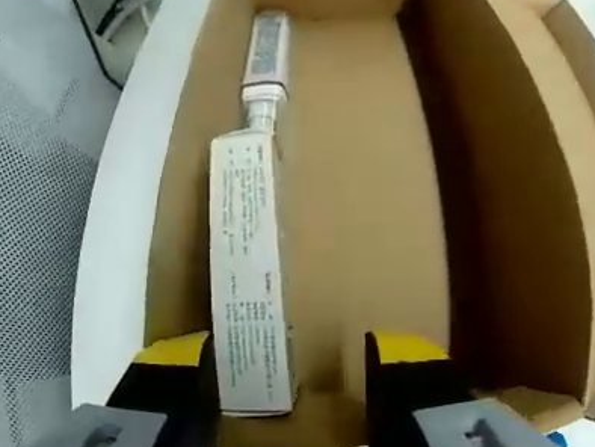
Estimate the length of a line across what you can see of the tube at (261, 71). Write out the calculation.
Real size ≈ 2.7 cm
Edge pixels: (247, 71), (288, 72)
Size in the image = √((288 - 247)² + (72 - 71)²) = 41 px
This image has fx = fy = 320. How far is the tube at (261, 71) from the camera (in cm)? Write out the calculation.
Depth = focal length × real size / size in the image = 320 × 2.7 / 41 = 21.1 cm
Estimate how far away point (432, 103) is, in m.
0.199
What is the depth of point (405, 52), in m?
0.222
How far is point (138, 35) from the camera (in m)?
1.476
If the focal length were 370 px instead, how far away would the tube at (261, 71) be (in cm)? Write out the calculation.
Depth = focal length × real size / size in the image = 370 × 2.7 / 41 = 24.4 cm
